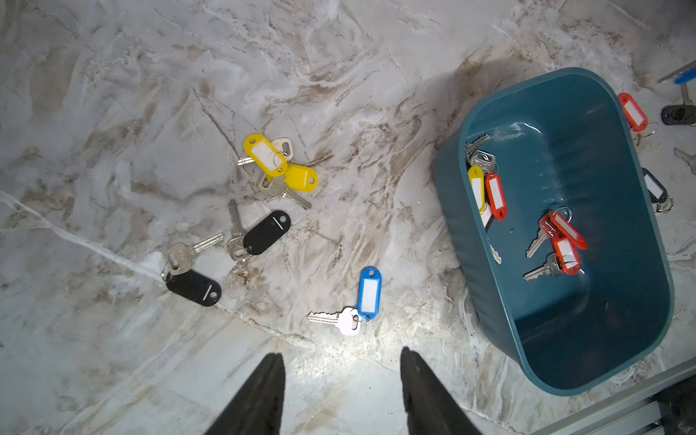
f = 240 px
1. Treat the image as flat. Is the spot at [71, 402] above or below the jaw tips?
below
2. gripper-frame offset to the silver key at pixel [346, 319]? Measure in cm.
right: 0.2 centimetres, down: 9.8 centimetres and forward: 11.5 centimetres
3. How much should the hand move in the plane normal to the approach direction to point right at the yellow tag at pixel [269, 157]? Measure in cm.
left: 6.8 centimetres and up: 3.9 centimetres
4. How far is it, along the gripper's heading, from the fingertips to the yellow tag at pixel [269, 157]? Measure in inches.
6.4 inches
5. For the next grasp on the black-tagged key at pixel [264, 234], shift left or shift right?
left
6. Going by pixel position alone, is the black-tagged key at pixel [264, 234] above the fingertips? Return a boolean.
true
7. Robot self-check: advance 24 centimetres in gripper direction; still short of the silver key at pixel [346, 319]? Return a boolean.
false
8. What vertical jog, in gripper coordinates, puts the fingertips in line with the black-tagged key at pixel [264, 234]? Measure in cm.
down: 2.1 centimetres
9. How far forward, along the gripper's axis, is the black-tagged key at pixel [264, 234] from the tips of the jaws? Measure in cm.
13.7 centimetres
